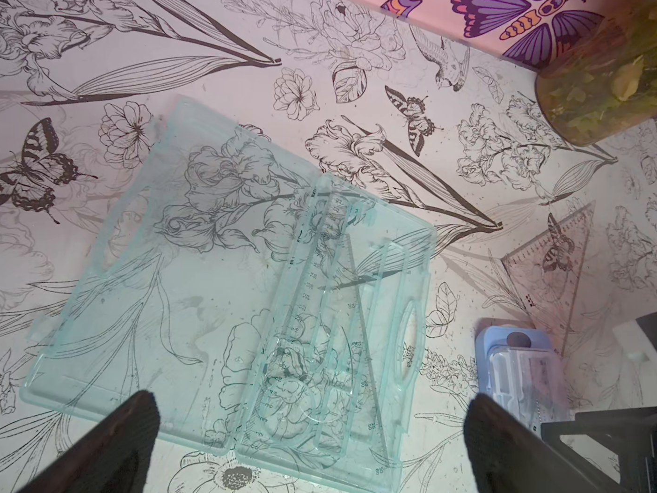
> Depth reading at pixel (x=429, y=315)? Report lengths in cm. Reply in plain English.
35.4 centimetres from the camera.
> Is it more than 20 centimetres from the camera to pixel (x=577, y=106)?
yep
> Compute the depth of pixel (x=320, y=471) in camera coordinates. Report lengths in cm. Reply in plain English.
27.7 centimetres, roughly.
> Where along the depth axis is pixel (x=213, y=368), counting from the camera? Report lengths in cm. Reply in plain English.
It's roughly 26.4 centimetres from the lens.
> Along the viewing direction, how far away is pixel (x=208, y=39)? Report lengths in cm. Reply in plain English.
I'd say 33.2 centimetres.
> How far is pixel (x=225, y=438) from where the picture was taken? Report lengths in cm. Reply in plain English.
That's 25.6 centimetres.
> What's the depth of pixel (x=514, y=320) in this frame? Report lengths in cm. Reply in plain English.
I'd say 39.7 centimetres.
> Calculate the distance from pixel (x=429, y=315) to pixel (x=320, y=471). Report lengths in cm. Reply in plain English.
roughly 17.8 centimetres
